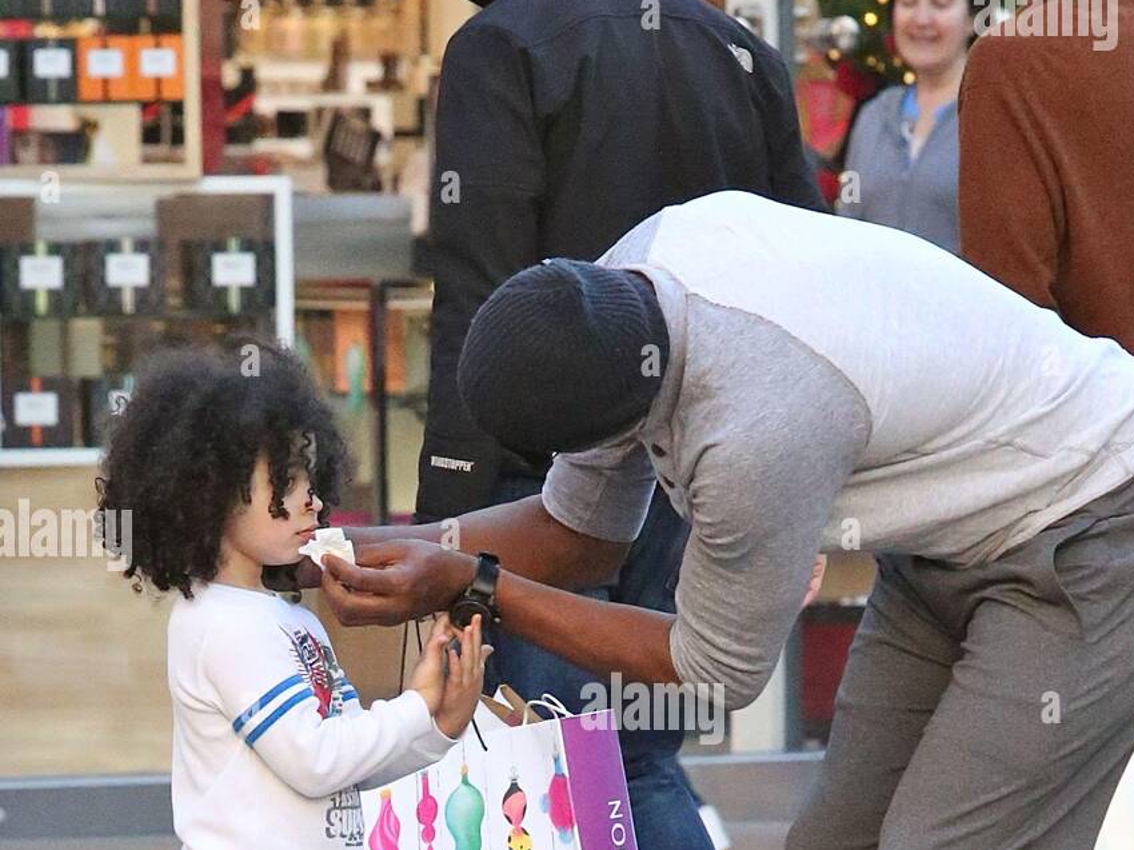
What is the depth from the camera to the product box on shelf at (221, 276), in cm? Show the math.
Edge pixels: (181, 282), (275, 282)
Real size across the view ≈ 31.9 cm
Apparent size = 275 - 181 = 94 px
Focal length ≈ 3330 px
Depth = focal length × real size / apparent size = 3330 × 31.9 / 94 = 1130.1 cm
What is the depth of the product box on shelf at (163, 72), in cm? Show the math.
Edge pixels: (160, 36), (160, 101)
Real size across the view ≈ 22.1 cm
Apparent size = 101 - 36 = 65 px
Depth = focal length × real size / apparent size = 3330 × 22.1 / 65 = 1132.2 cm
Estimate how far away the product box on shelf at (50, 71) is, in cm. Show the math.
Edge pixels: (50, 38), (50, 104)
Real size across the view ≈ 21.9 cm
Apparent size = 104 - 38 = 66 px
Depth = focal length × real size / apparent size = 3330 × 21.9 / 66 = 1105.0 cm
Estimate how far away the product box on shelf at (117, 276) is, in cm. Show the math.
Edge pixels: (124, 237), (124, 316)
Real size across the view ≈ 26.5 cm
Apparent size = 316 - 237 = 79 px
Depth = focal length × real size / apparent size = 3330 × 26.5 / 79 = 1117.0 cm
